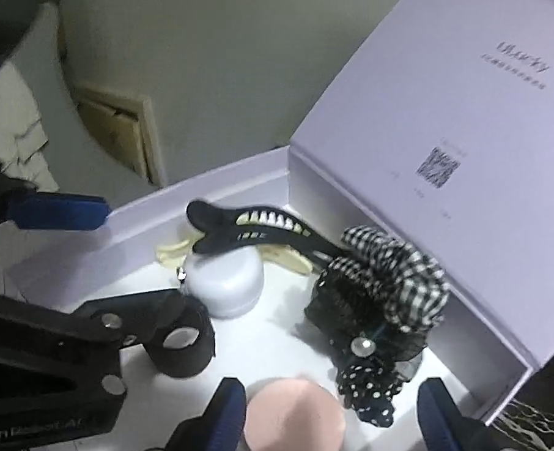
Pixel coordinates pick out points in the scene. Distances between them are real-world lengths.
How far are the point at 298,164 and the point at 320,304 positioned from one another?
0.401 ft

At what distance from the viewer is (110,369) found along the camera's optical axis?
0.293ft

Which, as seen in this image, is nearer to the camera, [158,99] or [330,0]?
[330,0]

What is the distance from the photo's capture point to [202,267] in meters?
0.220

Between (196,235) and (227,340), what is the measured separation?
0.082m

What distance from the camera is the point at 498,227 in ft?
0.552

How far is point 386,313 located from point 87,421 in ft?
0.419

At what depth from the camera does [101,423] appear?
8.1cm

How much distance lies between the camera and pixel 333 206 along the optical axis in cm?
25.6

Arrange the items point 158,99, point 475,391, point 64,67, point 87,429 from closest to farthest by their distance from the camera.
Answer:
point 87,429
point 475,391
point 158,99
point 64,67

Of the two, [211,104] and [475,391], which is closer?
[475,391]

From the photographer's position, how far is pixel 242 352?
8.59 inches

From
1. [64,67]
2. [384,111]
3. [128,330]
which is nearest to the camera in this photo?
[128,330]

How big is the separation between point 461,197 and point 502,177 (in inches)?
1.01

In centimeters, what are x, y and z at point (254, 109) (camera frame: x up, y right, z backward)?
(18.1, -3.9, -56.7)

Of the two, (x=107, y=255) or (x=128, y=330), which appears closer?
(x=128, y=330)

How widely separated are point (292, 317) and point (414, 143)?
0.132 metres

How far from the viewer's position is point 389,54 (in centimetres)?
23.7

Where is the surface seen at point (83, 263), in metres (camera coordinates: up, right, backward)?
(-0.021, -0.134, -0.235)

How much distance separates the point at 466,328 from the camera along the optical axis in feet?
0.580

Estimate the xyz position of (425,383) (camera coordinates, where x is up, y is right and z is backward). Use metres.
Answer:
(-0.047, 0.045, -0.100)

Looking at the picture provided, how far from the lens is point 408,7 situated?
0.770 feet

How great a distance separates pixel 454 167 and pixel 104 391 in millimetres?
194
